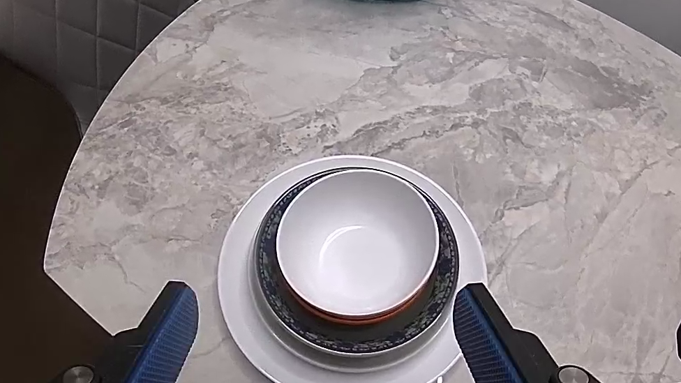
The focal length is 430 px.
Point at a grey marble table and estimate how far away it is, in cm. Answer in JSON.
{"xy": [478, 94], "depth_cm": 48.3}
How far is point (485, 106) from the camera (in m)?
0.473
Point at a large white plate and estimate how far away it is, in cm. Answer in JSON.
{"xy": [268, 359], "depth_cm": 30.4}
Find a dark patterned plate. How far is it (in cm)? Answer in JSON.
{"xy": [422, 324], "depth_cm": 28.0}
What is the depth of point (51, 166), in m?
1.372
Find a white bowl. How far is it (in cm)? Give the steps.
Pixel: (357, 245)
Edges: (287, 282), (427, 205)
Size in pixels = √((427 - 287)² + (282 - 205)²) = 160 px
True size ≈ 11.1 cm
Depth = focal length × true size / size in pixels = 430 × 11.1 / 160 = 29.8 cm
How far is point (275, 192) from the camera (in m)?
0.380
